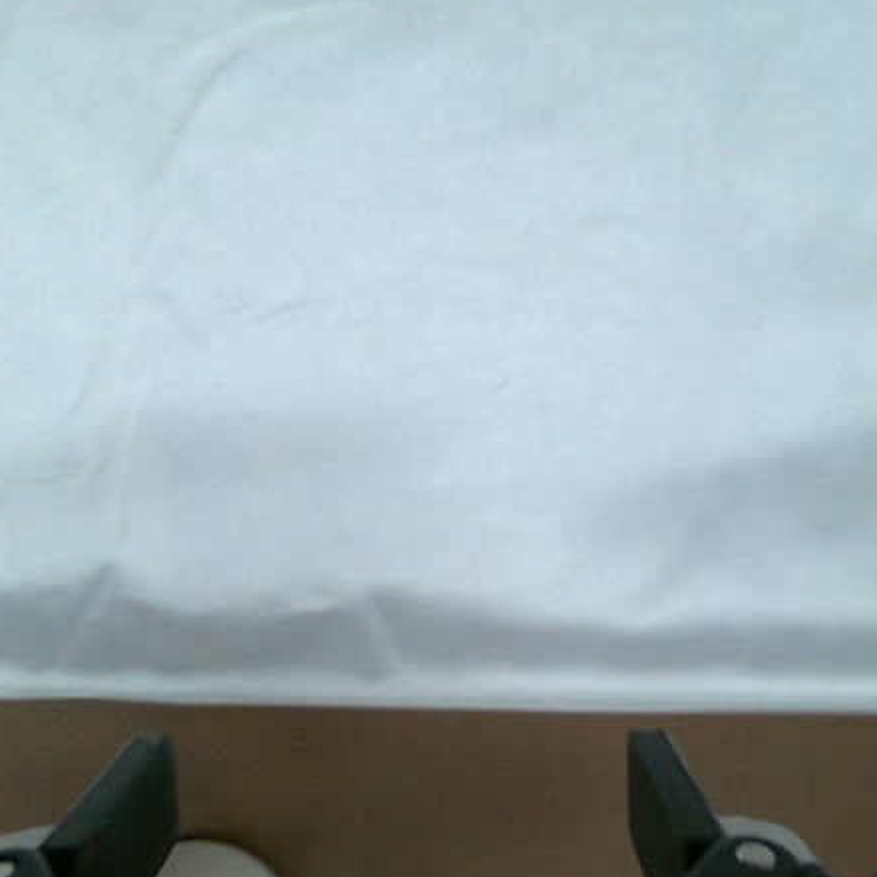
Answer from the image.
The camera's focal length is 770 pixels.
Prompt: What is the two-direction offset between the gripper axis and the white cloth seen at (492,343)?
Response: right by 2.8 cm, then up by 9.0 cm

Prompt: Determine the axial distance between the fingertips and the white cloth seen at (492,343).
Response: 16.1 cm

